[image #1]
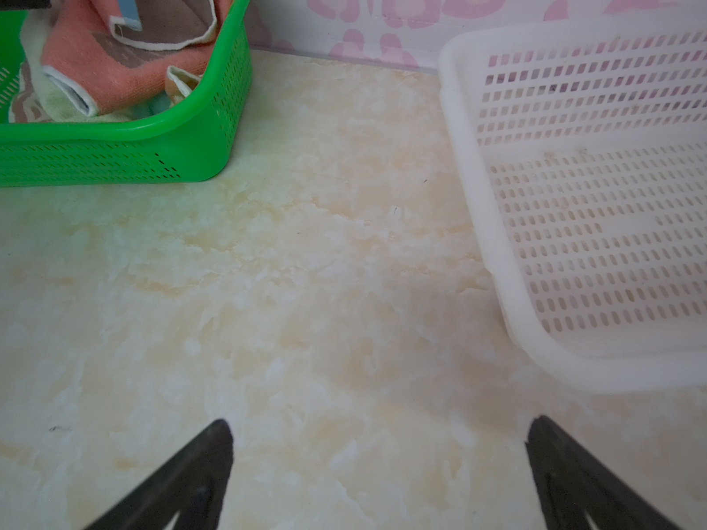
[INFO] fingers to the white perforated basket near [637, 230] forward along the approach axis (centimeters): 19
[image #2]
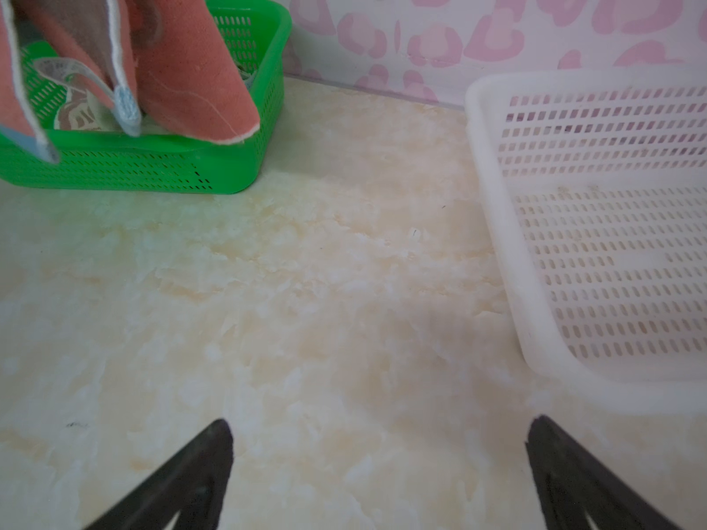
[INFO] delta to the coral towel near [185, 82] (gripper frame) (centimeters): 15 left / 10 up / 21 forward
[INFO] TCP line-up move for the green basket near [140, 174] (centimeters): 24 left / 3 up
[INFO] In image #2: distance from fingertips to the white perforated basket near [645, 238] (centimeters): 35
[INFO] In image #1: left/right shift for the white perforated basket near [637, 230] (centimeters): 24 right
